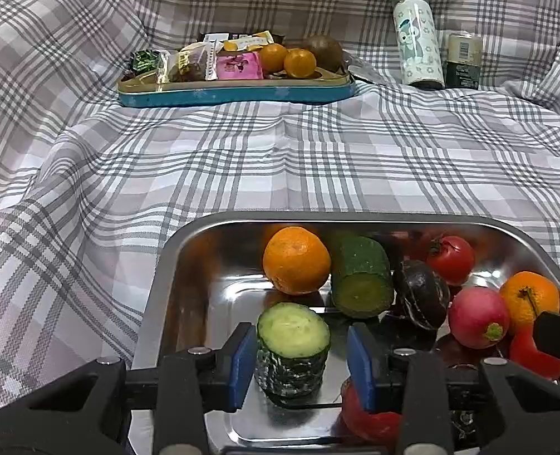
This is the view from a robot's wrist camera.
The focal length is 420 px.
Which of the spot at (147, 146) and the spot at (111, 40) is the camera farther from? Tell me briefly.
Answer:
The spot at (111, 40) is more distant.
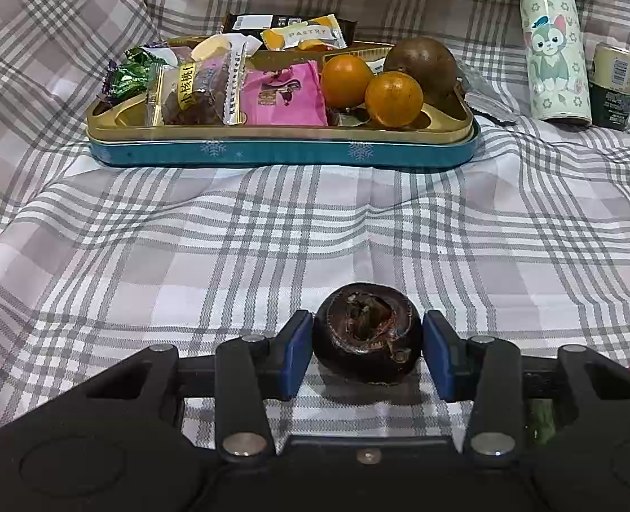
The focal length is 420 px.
Which of the spot at (515, 306) and the spot at (334, 198) is the camera farther from? Tell me briefly.
Answer:
The spot at (334, 198) is more distant.
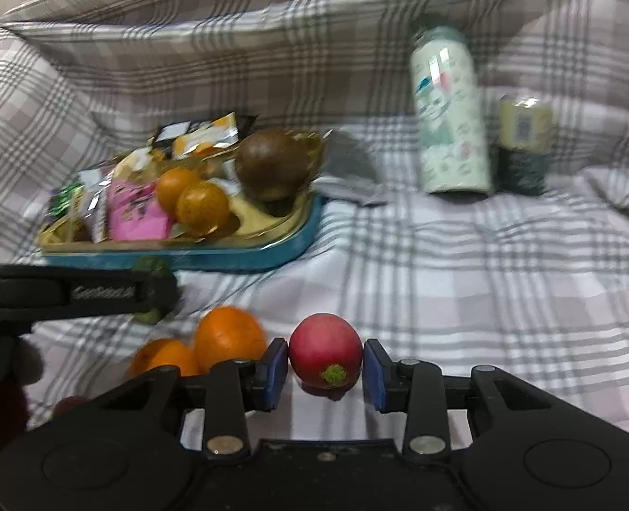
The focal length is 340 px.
Which of the spot at (233, 468) and the spot at (177, 209) is the camera farther from? Tell me briefly.
Answer:
The spot at (177, 209) is more distant.
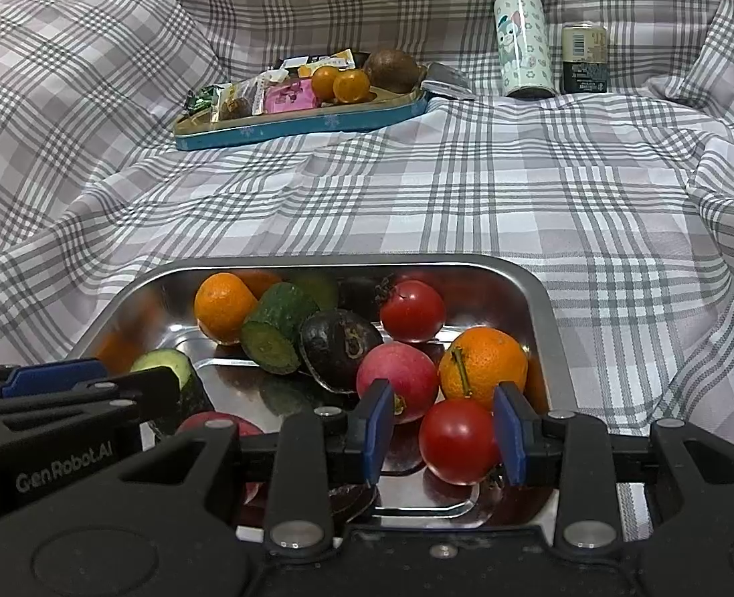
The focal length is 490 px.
Which of the spot at (330, 215) and the spot at (249, 264) is the camera farther from? Tell me briefly.
Answer:
The spot at (330, 215) is more distant.
